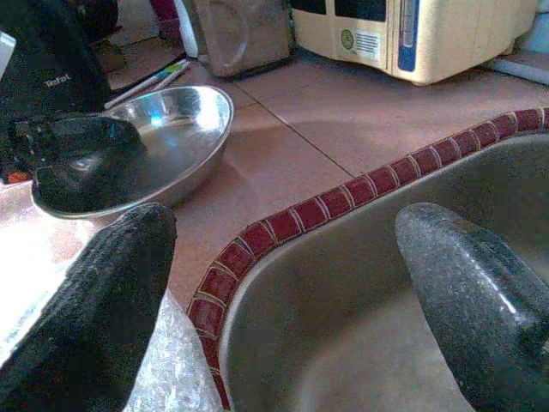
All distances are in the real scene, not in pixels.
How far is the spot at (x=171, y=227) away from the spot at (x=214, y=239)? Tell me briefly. Just about 12.9 cm.
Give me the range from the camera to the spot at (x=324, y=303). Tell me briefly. Roughly 26.8 cm from the viewpoint.
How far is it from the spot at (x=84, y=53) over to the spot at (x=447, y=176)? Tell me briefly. roughly 42.5 cm
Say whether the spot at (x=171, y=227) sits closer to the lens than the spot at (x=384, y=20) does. Yes.
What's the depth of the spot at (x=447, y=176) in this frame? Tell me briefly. 26.0 cm, roughly.
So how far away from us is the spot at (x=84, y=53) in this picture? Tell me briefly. About 41.6 cm from the camera.
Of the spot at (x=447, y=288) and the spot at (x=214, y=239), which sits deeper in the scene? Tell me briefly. The spot at (x=214, y=239), by depth.
